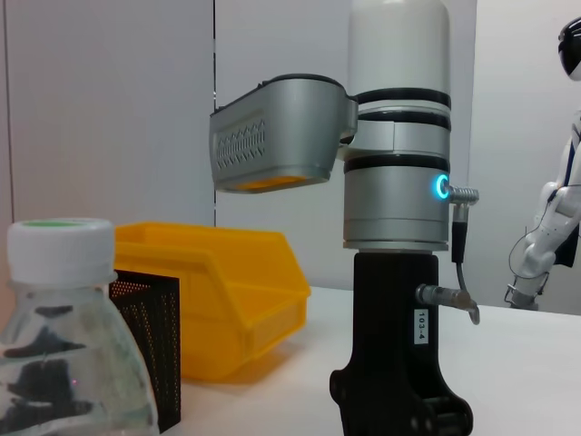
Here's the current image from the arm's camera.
Q1. Give an estimate of the distance between the point at (552, 90) and the point at (243, 82). In meters, please.
A1. 1.91 m.

Q2. Seen from the camera, which is farther off, the point at (317, 62) or the point at (503, 81)?
A2. The point at (503, 81).

Q3. Between the point at (243, 82) and the point at (511, 213), what's closest to the camera?
A3. The point at (243, 82).

